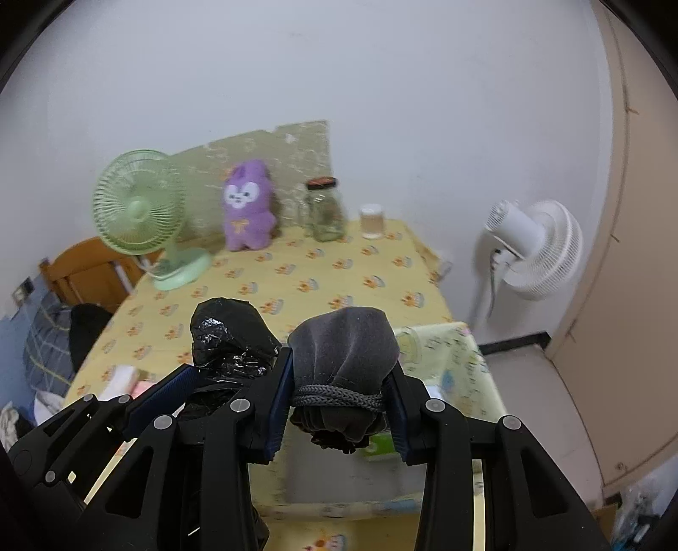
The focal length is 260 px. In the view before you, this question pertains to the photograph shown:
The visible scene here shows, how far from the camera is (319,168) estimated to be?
1.981ft

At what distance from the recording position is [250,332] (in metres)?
0.133

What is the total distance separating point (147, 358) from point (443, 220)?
2.558 feet

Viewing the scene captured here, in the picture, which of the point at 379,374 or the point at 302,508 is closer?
the point at 379,374

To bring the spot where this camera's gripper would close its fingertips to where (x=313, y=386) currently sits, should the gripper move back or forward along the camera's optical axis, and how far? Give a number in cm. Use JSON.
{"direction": "back", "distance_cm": 4.1}

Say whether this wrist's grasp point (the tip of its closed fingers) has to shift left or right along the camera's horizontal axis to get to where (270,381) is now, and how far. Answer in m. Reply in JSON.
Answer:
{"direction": "left", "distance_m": 0.025}

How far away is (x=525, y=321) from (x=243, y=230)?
1185 mm

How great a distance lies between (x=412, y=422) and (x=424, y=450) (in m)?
0.010

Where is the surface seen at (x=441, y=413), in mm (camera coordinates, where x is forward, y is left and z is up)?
(71, -33, -39)

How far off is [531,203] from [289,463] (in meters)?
0.912

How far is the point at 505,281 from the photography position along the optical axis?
1.999ft

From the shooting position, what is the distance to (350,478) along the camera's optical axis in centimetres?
20.0

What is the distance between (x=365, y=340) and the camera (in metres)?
0.094

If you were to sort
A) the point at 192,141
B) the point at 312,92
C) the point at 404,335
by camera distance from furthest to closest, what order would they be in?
the point at 192,141
the point at 312,92
the point at 404,335

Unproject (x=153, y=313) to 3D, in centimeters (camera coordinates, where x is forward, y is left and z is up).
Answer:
(44.5, 38.2, -4.8)

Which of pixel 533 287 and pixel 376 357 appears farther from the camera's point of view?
pixel 533 287

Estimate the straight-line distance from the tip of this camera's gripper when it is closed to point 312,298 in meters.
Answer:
0.310

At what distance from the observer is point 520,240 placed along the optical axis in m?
0.514

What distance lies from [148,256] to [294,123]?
60.6 cm

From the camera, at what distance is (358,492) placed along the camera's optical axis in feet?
0.616

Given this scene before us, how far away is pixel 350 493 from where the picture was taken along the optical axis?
0.188 m

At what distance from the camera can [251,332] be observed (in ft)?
0.439

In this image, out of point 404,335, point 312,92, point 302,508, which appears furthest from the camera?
point 312,92

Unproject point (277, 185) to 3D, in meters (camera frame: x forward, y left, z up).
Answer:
(0.625, 0.152, 0.269)

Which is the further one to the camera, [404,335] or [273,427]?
[404,335]

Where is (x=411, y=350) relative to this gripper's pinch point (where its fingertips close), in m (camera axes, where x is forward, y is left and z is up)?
(0.106, -0.069, -0.020)

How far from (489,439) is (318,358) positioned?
0.227 feet
